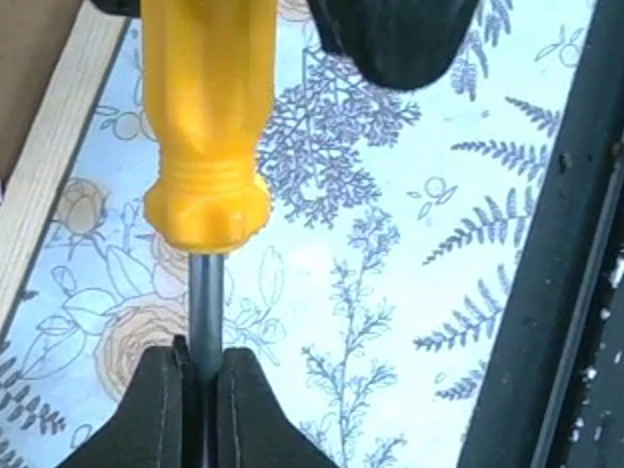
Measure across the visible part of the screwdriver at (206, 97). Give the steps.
Physical size ≈ 1.6 cm
Endpoints: (144, 99), (272, 96)
Size in the image = √((272 − 144)² + (99 − 96)²) = 128 px
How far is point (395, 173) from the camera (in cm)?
30.7
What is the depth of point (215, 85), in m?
0.11
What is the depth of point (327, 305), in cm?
30.1
